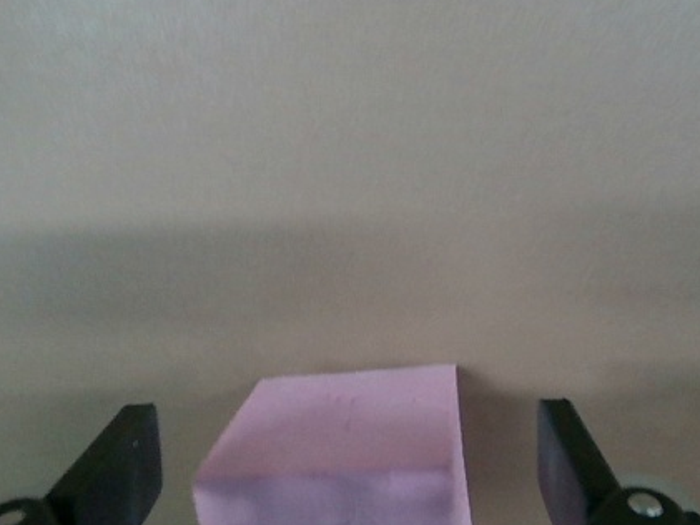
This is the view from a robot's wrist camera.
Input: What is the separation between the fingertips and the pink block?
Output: 1.9 cm
